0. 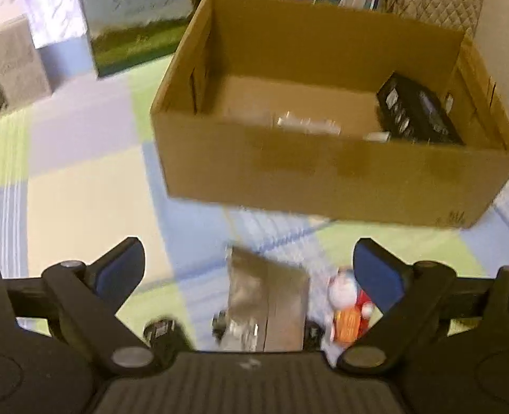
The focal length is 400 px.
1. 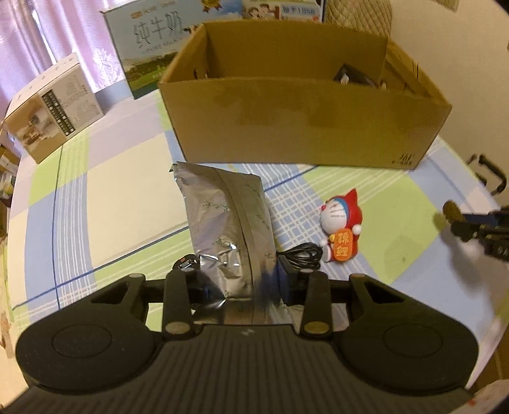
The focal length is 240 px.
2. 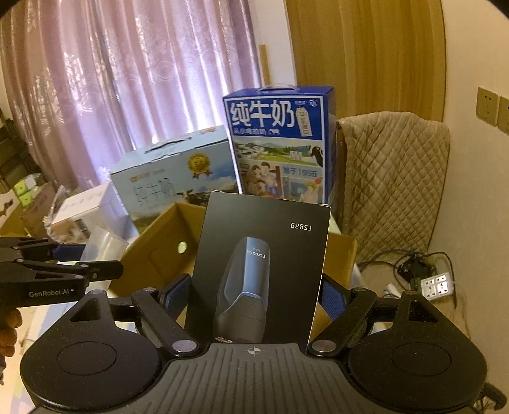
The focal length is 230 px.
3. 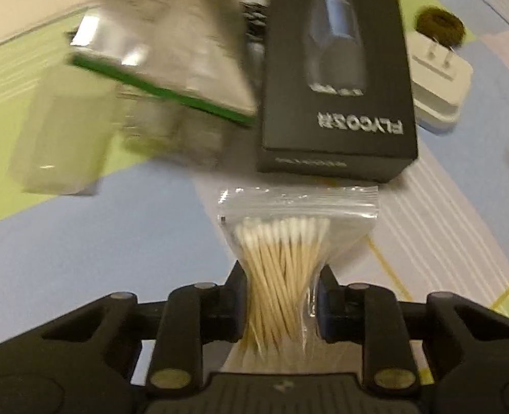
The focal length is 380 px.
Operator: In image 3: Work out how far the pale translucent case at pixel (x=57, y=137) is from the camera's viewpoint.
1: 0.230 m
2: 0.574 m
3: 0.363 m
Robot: 1: 0.230 m
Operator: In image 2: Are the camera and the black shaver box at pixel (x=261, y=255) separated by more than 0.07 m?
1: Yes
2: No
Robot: 1: Yes
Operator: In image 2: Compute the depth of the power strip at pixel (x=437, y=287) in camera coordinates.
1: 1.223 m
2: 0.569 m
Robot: 2: 0.569 m
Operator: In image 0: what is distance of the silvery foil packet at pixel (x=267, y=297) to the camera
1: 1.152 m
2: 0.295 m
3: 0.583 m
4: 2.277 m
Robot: 2: 0.295 m
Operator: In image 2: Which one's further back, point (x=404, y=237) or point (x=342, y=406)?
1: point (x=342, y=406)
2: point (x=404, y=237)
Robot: 2: point (x=404, y=237)
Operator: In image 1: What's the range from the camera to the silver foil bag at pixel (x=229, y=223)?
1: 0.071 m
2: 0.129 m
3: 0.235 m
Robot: 2: 0.129 m
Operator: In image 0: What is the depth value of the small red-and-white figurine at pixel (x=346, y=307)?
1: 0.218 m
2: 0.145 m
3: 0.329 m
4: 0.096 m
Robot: 3: 0.329 m
